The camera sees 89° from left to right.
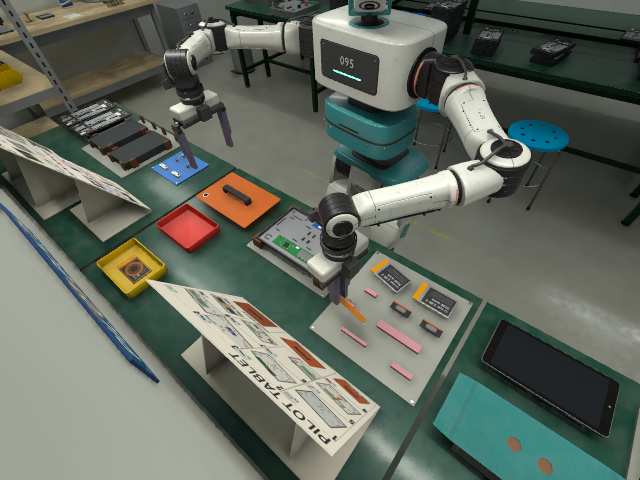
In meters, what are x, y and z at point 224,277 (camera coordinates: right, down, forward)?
(-0.264, 0.104, 0.899)

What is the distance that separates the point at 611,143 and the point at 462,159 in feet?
3.985

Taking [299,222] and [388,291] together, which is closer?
[388,291]

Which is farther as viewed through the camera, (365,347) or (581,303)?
(581,303)

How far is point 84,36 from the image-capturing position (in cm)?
332.2

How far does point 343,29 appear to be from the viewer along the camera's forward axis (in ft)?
2.626

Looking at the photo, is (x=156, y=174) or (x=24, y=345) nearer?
(x=24, y=345)

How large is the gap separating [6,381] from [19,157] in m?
1.295

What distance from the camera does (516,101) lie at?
3.096 meters

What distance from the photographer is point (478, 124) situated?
24.29 inches

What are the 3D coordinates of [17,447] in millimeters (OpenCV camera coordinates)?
(-73, 50, 78)

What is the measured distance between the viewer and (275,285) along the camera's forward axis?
34.42 inches

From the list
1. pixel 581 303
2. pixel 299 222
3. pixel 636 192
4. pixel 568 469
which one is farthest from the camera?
pixel 636 192

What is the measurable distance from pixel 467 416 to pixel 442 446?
7.8cm

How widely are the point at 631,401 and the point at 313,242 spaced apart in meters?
0.767

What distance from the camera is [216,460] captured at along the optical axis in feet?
1.012

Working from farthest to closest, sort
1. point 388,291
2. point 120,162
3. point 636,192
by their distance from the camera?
point 636,192 → point 120,162 → point 388,291

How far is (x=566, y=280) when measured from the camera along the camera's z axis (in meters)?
1.786

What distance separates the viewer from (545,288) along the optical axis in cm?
175.9

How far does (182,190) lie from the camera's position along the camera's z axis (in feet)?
3.795

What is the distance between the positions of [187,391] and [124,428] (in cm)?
66.7

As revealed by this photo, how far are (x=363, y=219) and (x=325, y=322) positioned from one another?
1.132 feet

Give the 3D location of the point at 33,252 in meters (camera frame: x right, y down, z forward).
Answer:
(-0.359, 0.016, 0.408)
